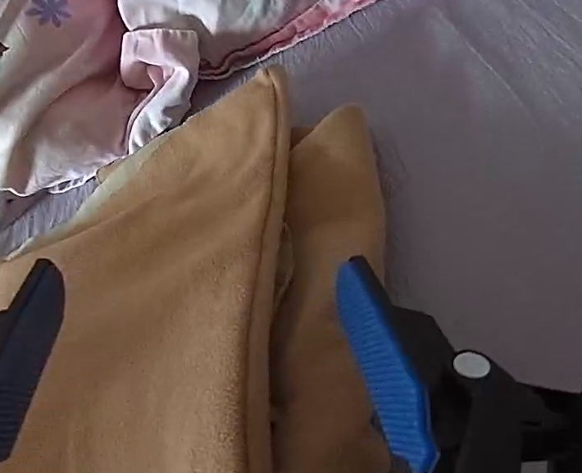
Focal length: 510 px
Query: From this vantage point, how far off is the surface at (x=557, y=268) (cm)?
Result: 15.8
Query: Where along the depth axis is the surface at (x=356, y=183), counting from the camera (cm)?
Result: 19.7
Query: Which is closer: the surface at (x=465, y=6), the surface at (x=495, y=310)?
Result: surface at (x=495, y=310)
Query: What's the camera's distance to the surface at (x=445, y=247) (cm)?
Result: 18.4
